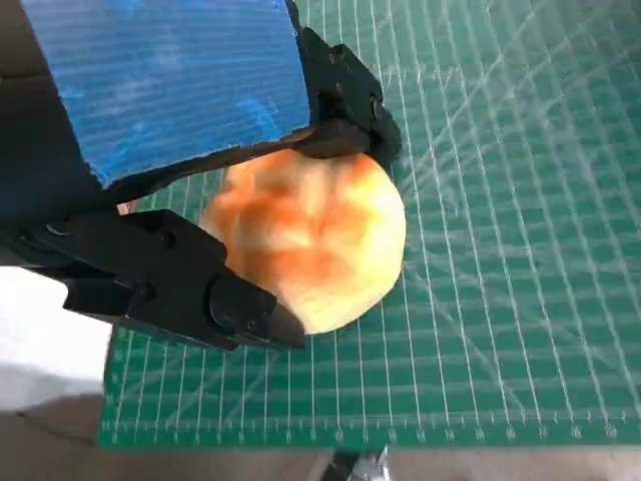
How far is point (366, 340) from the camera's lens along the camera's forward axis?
14.8 centimetres

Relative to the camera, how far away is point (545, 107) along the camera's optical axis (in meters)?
0.166

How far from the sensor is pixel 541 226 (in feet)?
0.485

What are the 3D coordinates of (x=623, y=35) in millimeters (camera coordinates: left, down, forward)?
(-132, -90, 170)

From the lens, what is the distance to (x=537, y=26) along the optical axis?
0.602ft

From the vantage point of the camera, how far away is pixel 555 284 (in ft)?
0.456

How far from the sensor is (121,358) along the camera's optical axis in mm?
171

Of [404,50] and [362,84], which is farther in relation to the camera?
[404,50]

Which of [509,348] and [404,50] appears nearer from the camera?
[509,348]

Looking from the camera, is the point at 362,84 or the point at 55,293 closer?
the point at 362,84

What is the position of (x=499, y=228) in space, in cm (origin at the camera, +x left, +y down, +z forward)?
(-7.0, -0.5, 15.2)

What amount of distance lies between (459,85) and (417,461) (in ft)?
0.520

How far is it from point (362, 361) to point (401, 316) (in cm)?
2.2

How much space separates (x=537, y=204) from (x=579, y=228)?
0.66 inches

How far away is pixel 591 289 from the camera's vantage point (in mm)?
135

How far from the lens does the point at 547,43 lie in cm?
17.8

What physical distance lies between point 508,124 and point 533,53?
0.135 ft

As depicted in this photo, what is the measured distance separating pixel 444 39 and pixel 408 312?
139 mm

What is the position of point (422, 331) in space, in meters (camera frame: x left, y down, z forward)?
(-0.038, 0.032, 0.144)

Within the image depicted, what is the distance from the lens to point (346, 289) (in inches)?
5.06

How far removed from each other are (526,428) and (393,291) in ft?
0.204
